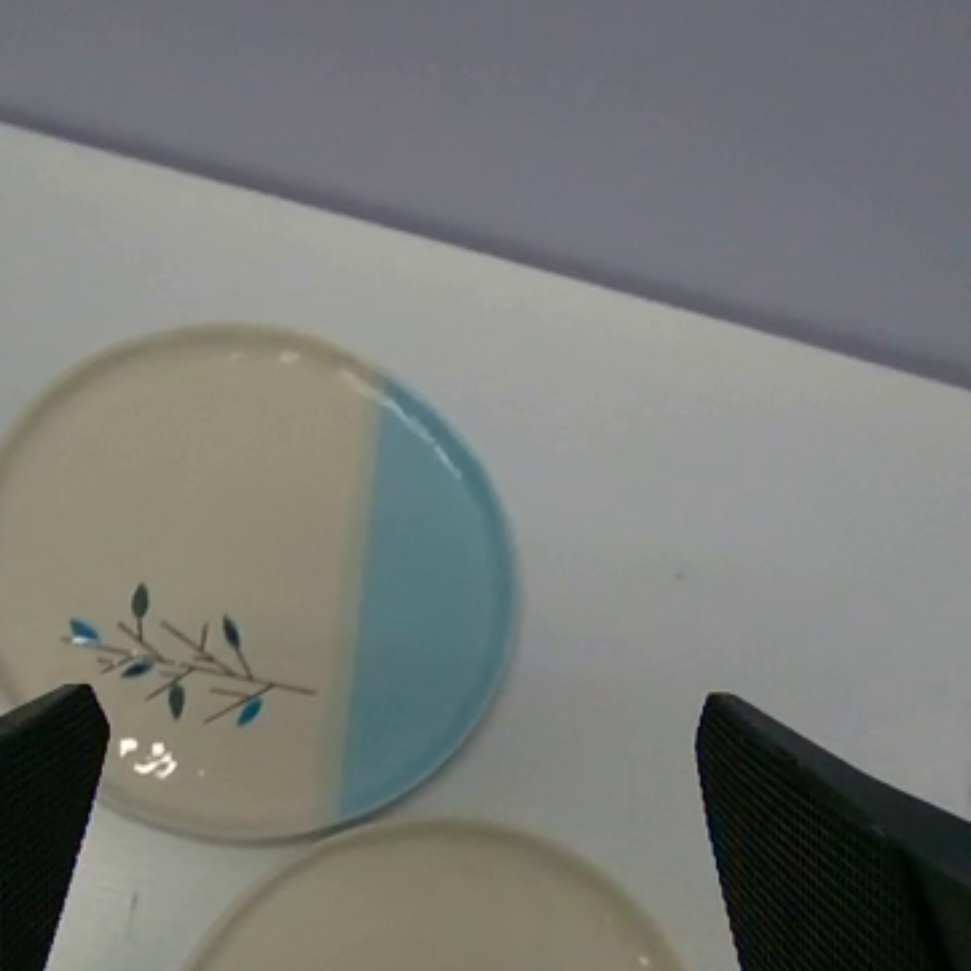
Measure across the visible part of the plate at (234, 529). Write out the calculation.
True span ≈ 21.0 cm
Edge pixels: (49, 390), (435, 766)
Apparent span = √((435 - 49)² + (766 - 390)²) = 539 px
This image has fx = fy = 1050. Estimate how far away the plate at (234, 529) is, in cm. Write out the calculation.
Depth = focal length × true span / apparent span = 1050 × 21.0 / 539 = 40.9 cm
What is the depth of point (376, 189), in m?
0.470
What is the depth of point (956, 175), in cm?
44.1
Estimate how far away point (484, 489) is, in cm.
44.2
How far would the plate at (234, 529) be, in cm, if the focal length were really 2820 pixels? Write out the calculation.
Depth = focal length × true span / apparent span = 2820 × 21.0 / 539 = 109.9 cm
